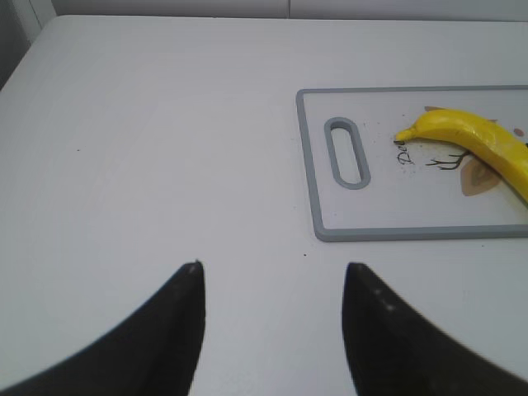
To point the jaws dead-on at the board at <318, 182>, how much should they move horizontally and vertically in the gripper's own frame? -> Right by 5.1 cm, down by 7.5 cm.
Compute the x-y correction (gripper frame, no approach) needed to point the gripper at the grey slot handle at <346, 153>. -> Right by 8.8 cm, down by 5.5 cm.
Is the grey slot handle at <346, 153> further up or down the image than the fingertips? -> Up.
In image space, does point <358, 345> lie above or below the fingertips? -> Below.
